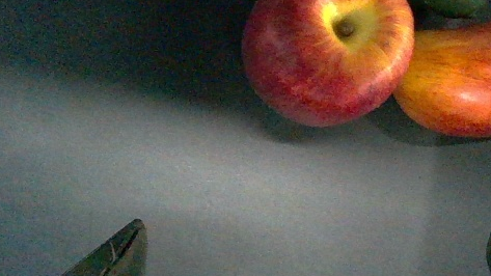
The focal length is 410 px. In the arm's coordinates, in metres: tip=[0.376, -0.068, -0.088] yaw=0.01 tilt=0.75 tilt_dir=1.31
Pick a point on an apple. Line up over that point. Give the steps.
Apple: at (327, 46)
Going straight down, the gripper lands at: (234, 229)
Offset right in the image ≈ 0.024 m
Offset up in the image ≈ 0.076 m
Image right, in the arm's axes = (cos(yaw), sin(yaw)) = (cos(0.01), sin(0.01)) = (1.000, 0.010)
Image up, in the arm's axes = (-sin(yaw), cos(yaw)) = (-0.010, 1.000)
Move = offset right × image right + offset up × image up = 0.024 × (1.000, 0.010) + 0.076 × (-0.010, 1.000) = (0.023, 0.076) m
Target = tip + move = (0.376, -0.068) + (0.023, 0.076) = (0.399, 0.008) m
Length of the move = √(0.023² + 0.076²) = 0.079 m
Lined up before the move (within 0.02 m)? 0.079 ≥ 0.02, so no
